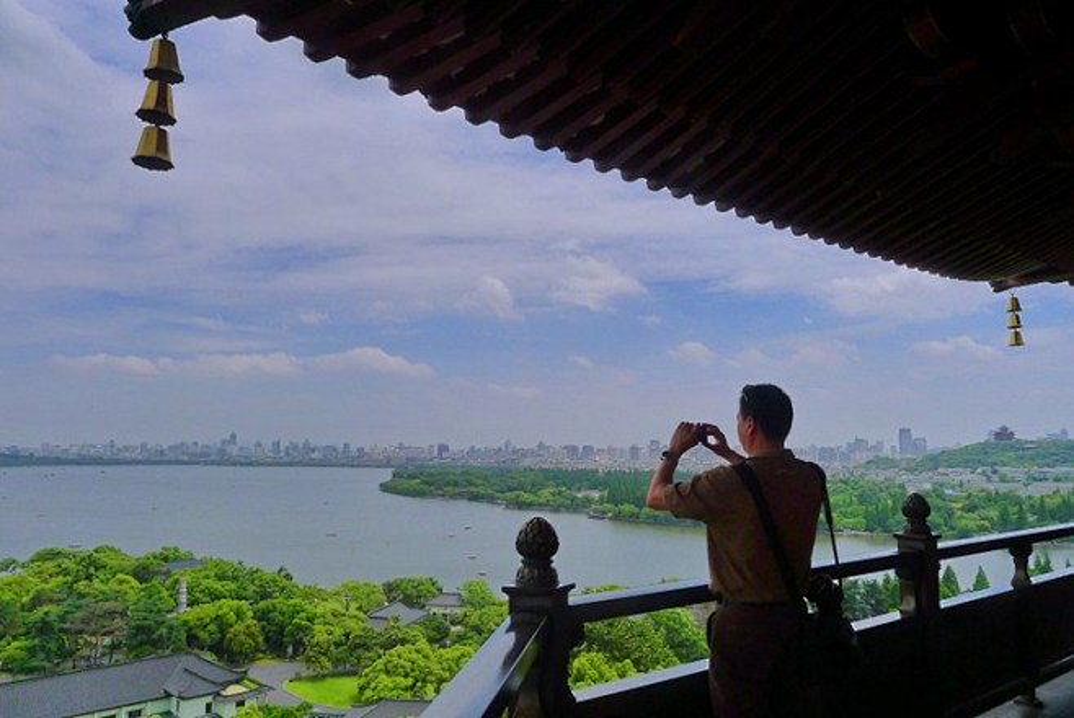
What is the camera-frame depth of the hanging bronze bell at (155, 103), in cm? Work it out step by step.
Edge pixels: (155, 81), (155, 125)
Actual size across the view ~ 11.2 cm
Apparent size = 125 - 81 = 44 px
Focal length ~ 740 px
Distance = focal length * actual size / apparent size = 740 * 11.2 / 44 = 188.4 cm
